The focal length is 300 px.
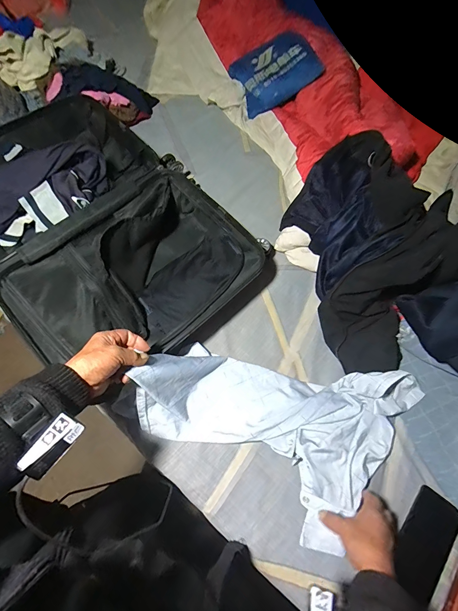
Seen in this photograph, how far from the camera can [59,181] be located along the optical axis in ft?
2.505

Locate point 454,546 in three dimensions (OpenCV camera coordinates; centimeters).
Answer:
(40.4, 43.1, 54.3)

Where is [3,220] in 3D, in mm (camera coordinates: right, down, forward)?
(-557, -210, 751)

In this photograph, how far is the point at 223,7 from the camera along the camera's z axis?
105.1 cm

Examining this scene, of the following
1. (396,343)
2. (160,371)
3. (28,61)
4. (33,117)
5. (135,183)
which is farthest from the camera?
(28,61)

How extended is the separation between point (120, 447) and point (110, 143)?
113.8 centimetres

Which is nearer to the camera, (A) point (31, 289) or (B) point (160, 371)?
(B) point (160, 371)

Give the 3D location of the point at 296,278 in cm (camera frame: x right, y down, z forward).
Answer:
(17.2, -7.0, 77.0)

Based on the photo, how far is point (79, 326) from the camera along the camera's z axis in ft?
1.994

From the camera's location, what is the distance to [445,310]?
0.557m

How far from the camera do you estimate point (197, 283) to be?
0.678m

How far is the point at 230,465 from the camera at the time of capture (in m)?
0.591

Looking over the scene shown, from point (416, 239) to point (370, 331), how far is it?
8.15 inches

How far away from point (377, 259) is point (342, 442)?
35.6 cm

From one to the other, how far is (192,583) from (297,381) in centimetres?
38.4

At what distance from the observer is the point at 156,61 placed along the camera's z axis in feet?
3.536

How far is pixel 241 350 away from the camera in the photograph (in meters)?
0.688

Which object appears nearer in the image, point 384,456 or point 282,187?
point 384,456

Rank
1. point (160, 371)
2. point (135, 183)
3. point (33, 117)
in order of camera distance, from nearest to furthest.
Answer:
1. point (160, 371)
2. point (135, 183)
3. point (33, 117)

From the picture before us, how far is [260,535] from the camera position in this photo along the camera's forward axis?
0.547 meters

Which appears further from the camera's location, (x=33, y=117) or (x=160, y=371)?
(x=33, y=117)

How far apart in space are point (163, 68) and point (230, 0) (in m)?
0.313

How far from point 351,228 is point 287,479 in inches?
20.29
